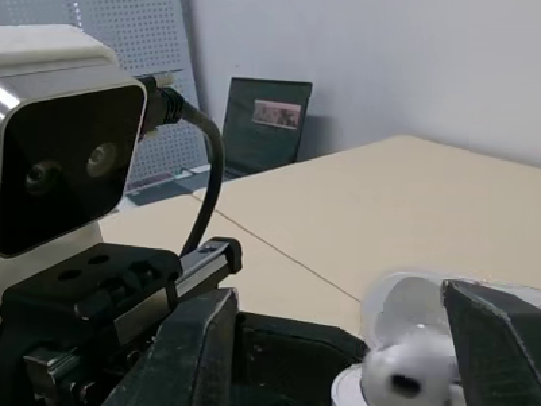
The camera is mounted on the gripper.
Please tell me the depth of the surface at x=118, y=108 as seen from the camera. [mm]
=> 132 millimetres.
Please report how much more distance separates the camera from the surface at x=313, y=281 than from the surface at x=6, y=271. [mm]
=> My estimate is 332 millimetres.
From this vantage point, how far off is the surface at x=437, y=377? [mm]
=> About 93 millimetres from the camera.
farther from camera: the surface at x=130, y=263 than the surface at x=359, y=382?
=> Yes
